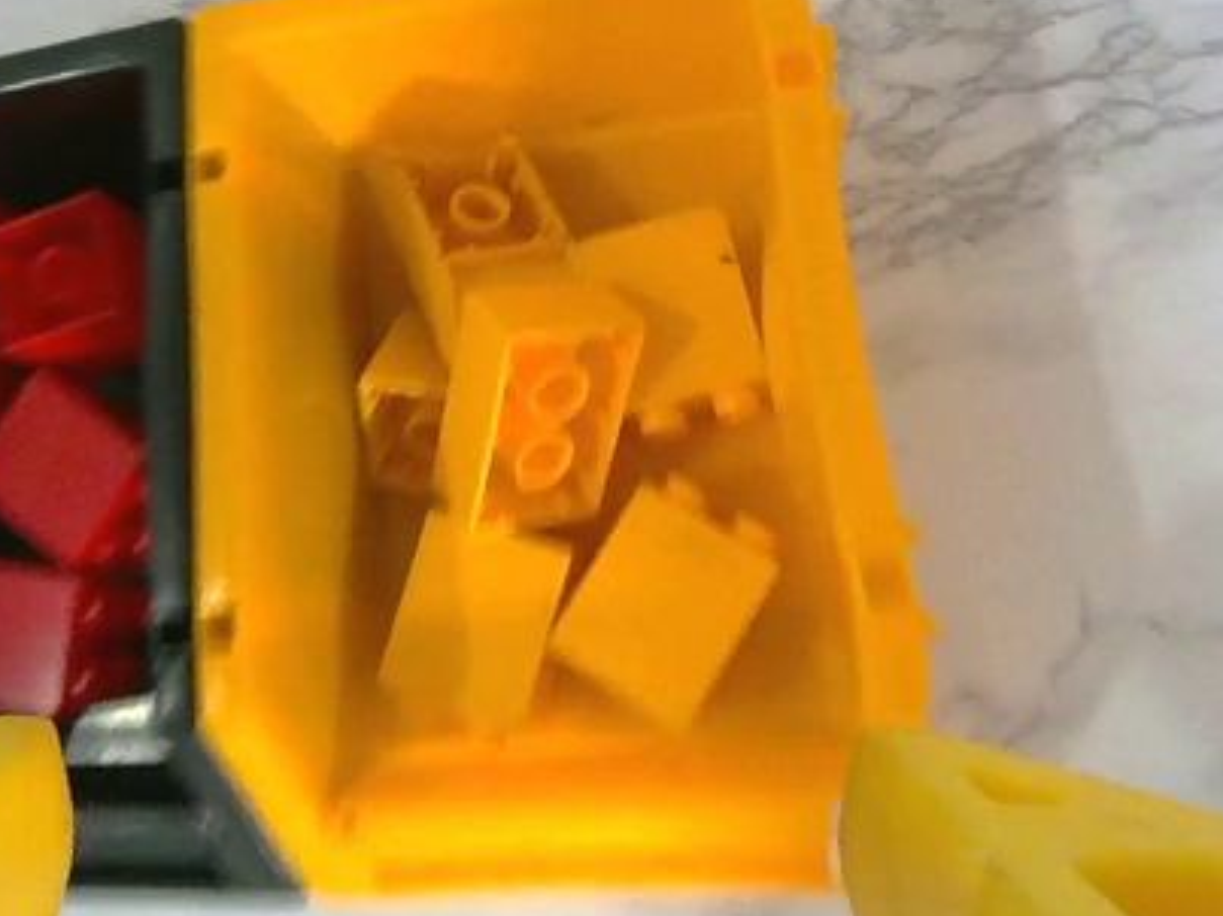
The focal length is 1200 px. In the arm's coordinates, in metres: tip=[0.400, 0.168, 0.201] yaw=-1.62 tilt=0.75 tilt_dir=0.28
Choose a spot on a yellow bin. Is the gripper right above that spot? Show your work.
Yellow bin: pixel (572, 826)
Where the gripper would land: (679, 710)
Offset right in the image ≈ -0.020 m
Offset up in the image ≈ -0.020 m
Image right, in the arm's axes = (cos(yaw), sin(yaw)) = (cos(-1.62), sin(-1.62)) = (-0.049, -0.999)
Image up, in the arm's axes = (-sin(yaw), cos(yaw)) = (0.999, -0.049)
Move = offset right × image right + offset up × image up = -0.020 × (-0.049, -0.999) + (-0.020) × (0.999, -0.049) = (-0.019, 0.021) m
Goal = tip + move = (0.400, 0.168) + (-0.019, 0.021) = (0.381, 0.189) m
Distance to move = √((-0.019)² + 0.021²) = 0.028 m
Lined up (within 0.02 m)? 0.028 ≥ 0.02, so no
